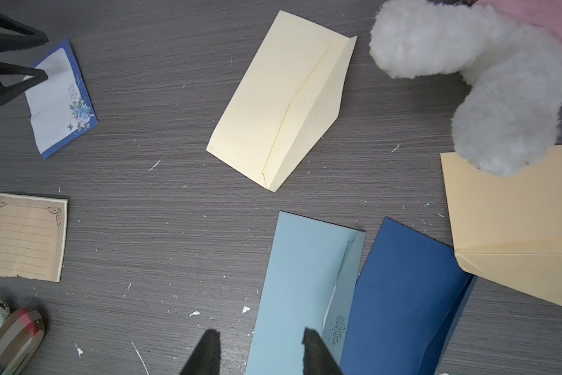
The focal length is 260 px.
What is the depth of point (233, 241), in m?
0.361
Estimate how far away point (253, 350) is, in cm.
33.9
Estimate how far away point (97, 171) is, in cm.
42.9
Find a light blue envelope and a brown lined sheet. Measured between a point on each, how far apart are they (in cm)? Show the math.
Light blue envelope: at (302, 280), depth ≈ 33.2 cm
Brown lined sheet: at (22, 235), depth ≈ 45.0 cm
Gap across the image ≈ 46.4 cm
Depth gap = 45.0 - 33.2 = 11.8 cm
Distance = sqrt(gap across the image^2 + depth gap^2) = sqrt(46.4^2 + 11.8^2) = 47.9 cm
